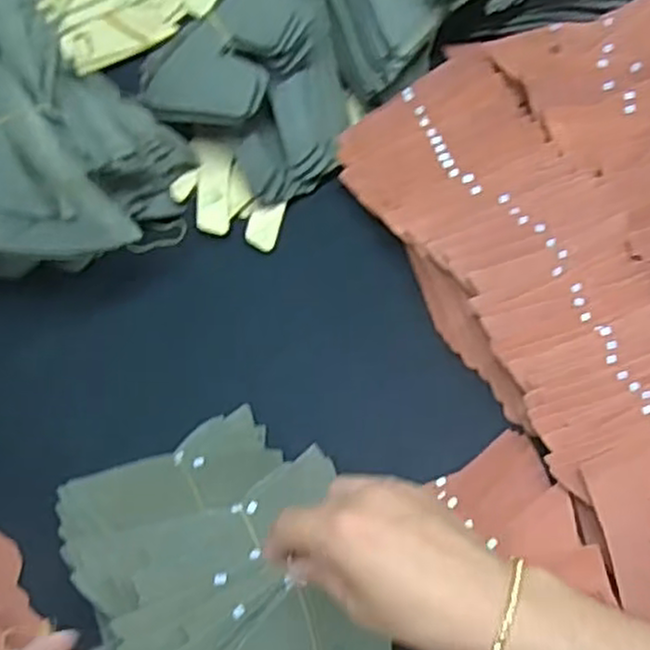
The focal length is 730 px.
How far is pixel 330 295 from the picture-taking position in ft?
2.20

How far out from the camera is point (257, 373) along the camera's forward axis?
2.179ft

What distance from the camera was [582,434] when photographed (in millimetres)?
559

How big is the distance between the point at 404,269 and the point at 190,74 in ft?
0.85

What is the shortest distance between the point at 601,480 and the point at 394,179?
1.033ft

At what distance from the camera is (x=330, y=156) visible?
0.68 m

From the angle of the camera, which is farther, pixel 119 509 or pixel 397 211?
pixel 397 211

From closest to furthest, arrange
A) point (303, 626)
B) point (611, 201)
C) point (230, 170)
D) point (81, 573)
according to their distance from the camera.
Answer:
1. point (303, 626)
2. point (81, 573)
3. point (611, 201)
4. point (230, 170)

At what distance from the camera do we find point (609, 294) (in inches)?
24.04

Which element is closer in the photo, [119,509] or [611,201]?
[119,509]

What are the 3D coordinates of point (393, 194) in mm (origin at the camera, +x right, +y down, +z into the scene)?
(62, -117, 665)

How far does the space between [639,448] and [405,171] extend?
311mm

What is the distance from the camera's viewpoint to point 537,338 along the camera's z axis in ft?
1.96

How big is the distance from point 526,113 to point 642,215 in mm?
137

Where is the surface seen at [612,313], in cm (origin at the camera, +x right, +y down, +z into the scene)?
(23.7, -0.9, 60.4)

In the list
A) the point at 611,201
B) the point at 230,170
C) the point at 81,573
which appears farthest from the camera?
the point at 230,170

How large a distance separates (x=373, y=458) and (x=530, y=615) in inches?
12.38

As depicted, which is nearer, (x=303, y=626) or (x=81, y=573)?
(x=303, y=626)

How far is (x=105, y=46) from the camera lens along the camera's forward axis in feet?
2.52

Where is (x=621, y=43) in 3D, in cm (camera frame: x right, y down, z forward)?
(26.8, -25.4, 67.0)

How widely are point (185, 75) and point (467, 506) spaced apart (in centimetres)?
44.8

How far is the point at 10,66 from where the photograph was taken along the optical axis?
54.0 cm

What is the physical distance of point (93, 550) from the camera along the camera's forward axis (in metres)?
0.56
